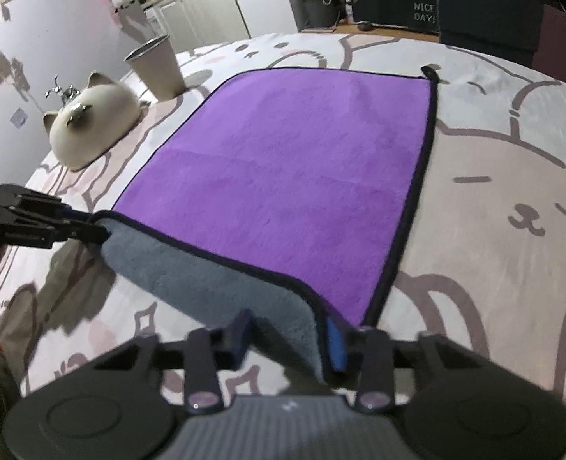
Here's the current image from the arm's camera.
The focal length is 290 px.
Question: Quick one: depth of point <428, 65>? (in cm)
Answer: 31.0

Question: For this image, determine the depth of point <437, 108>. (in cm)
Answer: 25.5

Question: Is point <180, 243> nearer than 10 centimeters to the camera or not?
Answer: no

